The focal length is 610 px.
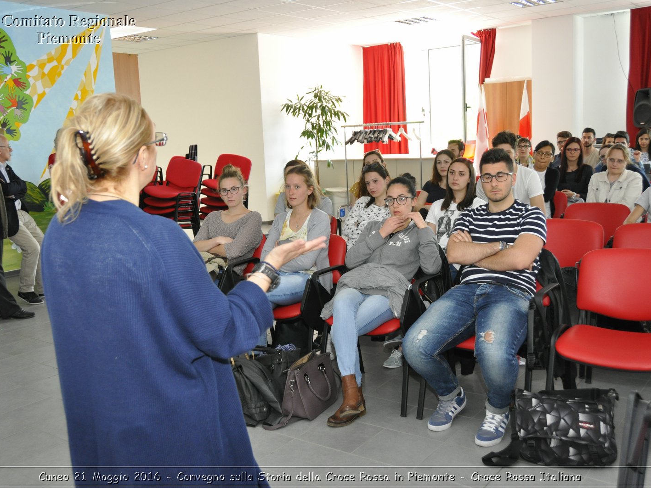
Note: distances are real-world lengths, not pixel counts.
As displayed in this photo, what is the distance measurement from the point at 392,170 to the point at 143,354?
8832 millimetres

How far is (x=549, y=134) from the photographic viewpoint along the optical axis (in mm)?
10464

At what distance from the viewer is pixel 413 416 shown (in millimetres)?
3137

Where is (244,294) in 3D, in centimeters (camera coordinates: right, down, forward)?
(-19, 12, 142)

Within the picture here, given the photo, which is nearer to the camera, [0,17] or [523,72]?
[0,17]

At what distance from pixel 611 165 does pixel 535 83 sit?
576 centimetres

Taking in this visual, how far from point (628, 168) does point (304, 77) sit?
6.41m

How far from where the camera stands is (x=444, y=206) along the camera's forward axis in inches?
162

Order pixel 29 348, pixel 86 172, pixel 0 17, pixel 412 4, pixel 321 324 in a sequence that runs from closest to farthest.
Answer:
pixel 86 172, pixel 321 324, pixel 29 348, pixel 0 17, pixel 412 4

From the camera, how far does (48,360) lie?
4227 millimetres

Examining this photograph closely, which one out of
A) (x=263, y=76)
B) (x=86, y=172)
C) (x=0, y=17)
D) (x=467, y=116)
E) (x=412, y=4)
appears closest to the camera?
(x=86, y=172)

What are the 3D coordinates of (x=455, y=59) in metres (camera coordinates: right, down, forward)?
(2.57, -3.65, 12.14)

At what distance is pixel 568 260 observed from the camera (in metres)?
3.86

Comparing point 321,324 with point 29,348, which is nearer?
point 321,324

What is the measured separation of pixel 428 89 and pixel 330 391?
10.4 m

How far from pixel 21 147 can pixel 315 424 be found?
5.75 m

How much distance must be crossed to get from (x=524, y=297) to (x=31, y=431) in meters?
2.62

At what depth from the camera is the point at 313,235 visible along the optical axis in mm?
3857

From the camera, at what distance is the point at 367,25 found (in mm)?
10208

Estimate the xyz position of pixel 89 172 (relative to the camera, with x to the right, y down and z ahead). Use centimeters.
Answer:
(-49, -15, 126)

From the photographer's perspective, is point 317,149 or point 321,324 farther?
point 317,149

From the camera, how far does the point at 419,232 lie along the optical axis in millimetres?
3487

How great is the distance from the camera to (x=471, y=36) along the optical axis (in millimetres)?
10062
